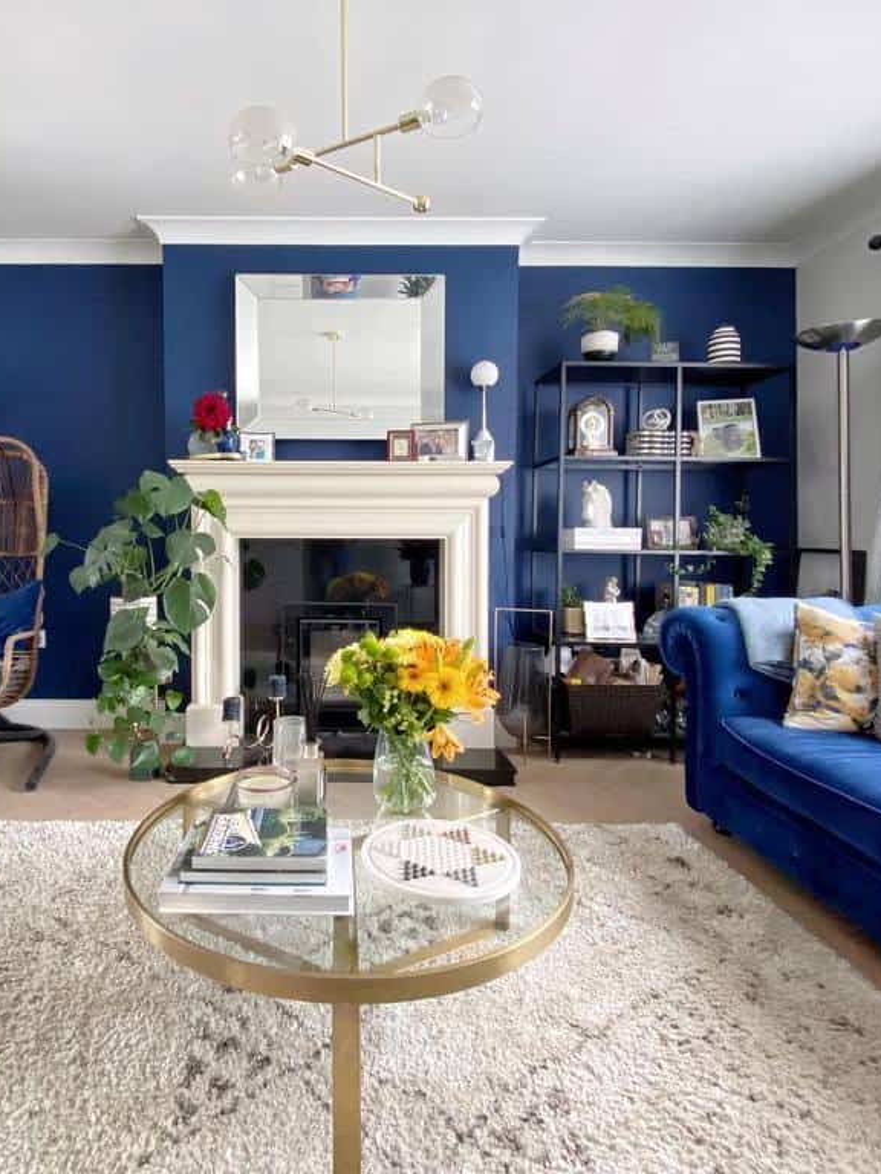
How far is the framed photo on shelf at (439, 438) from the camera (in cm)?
335.7
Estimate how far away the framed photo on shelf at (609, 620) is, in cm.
339.5
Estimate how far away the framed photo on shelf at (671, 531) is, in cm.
358.4
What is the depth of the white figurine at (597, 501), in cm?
352.5
